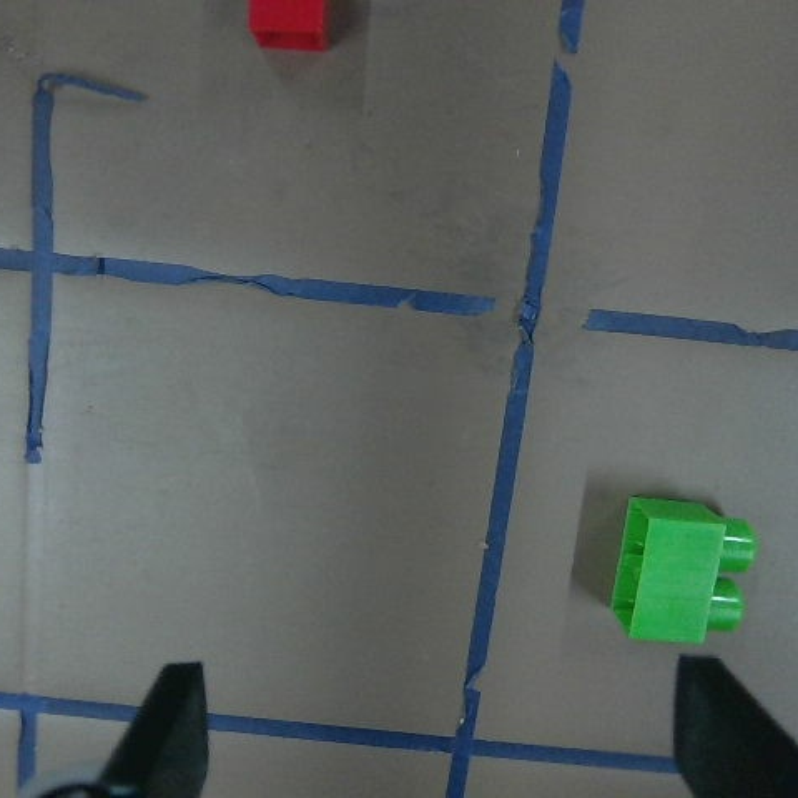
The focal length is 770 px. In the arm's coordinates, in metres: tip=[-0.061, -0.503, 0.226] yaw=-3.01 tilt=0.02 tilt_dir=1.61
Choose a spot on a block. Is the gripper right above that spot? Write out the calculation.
Block: pixel (672, 597)
Where the gripper would land: (404, 451)
Offset right in the picture ~ 0.126 m
Offset up in the picture ~ -0.068 m
Picture right, in the arm's axes = (cos(yaw), sin(yaw)) = (cos(-3.01), sin(-3.01)) = (-0.991, -0.131)
Picture up, in the arm's axes = (-sin(yaw), cos(yaw)) = (0.131, -0.991)
Move = offset right * picture right + offset up * picture up = 0.126 * (-0.991, -0.131) + (-0.068) * (0.131, -0.991) = (-0.134, 0.051) m
Goal = tip + move = (-0.061, -0.503) + (-0.134, 0.051) = (-0.195, -0.452) m
Distance to move = sqrt((-0.134)**2 + 0.051**2) = 0.143 m
Lined up (within 0.02 m)? 0.143 >= 0.02, so no
